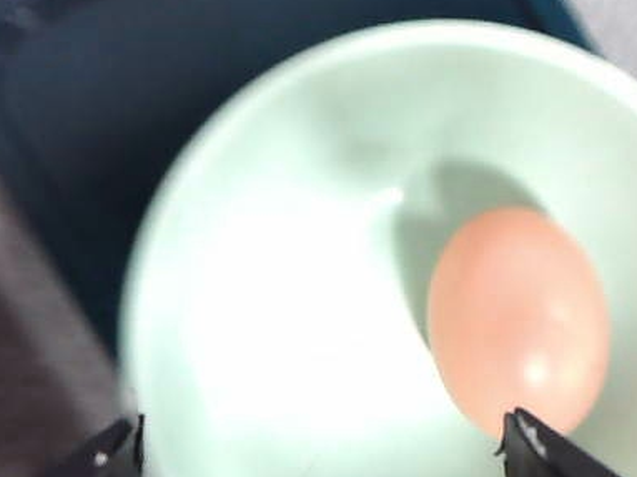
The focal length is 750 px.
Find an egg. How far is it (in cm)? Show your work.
Position in the image: (516, 308)
Edge pixels: (429, 330), (607, 313)
Size in the image = √((607 - 429)² + (330 - 313)²) = 179 px
Real size ≈ 4.7 cm
Distance from the camera = focal length · real size / size in the image = 750 · 4.7 / 179 = 19.7 cm
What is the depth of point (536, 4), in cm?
22.2
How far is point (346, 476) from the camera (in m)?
0.21
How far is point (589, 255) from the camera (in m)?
0.20
